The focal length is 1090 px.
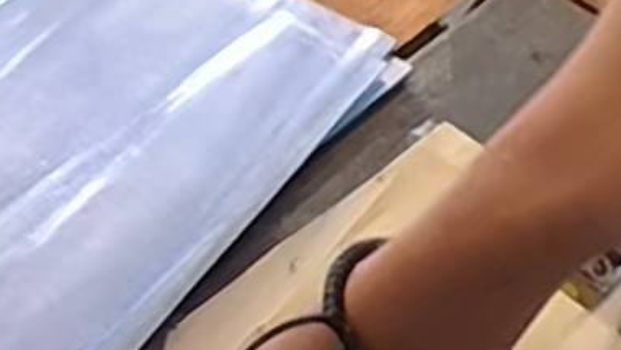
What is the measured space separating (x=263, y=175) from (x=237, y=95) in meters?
0.058

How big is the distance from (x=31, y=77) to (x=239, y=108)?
0.406ft

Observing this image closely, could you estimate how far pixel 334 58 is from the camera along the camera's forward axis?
2.004ft

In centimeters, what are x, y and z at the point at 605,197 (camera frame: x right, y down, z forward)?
(6.2, 0.5, 23.2)

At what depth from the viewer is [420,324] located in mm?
278

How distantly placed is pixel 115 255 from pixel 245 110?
11.0cm

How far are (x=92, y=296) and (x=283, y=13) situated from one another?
0.212m

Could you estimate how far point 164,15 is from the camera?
25.26 inches

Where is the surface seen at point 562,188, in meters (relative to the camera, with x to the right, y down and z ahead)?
(0.054, 0.003, 0.236)

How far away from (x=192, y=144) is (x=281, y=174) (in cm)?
5.1

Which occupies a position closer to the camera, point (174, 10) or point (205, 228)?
point (205, 228)

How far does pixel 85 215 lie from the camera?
544 mm

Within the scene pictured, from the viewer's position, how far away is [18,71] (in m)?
0.617

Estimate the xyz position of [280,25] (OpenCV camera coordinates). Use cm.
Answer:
(-1.8, -8.7, 62.6)

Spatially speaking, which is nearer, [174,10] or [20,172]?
[20,172]

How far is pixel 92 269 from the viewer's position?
0.523 meters

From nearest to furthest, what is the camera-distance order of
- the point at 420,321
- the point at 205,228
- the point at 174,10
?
the point at 420,321, the point at 205,228, the point at 174,10

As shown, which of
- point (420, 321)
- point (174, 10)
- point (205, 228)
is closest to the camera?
point (420, 321)

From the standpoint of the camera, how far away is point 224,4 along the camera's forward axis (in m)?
0.649

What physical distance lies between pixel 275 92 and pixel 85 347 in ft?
0.584

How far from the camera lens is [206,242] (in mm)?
531

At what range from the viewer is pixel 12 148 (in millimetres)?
567
